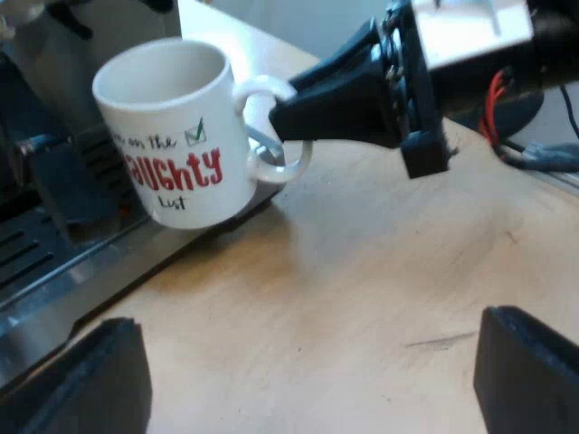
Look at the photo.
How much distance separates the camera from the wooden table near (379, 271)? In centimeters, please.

Depth: 47.3cm.

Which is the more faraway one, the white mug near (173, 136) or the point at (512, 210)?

The point at (512, 210) is more distant.

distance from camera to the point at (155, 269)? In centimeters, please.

The point at (155, 269) sits about 43.6cm away.

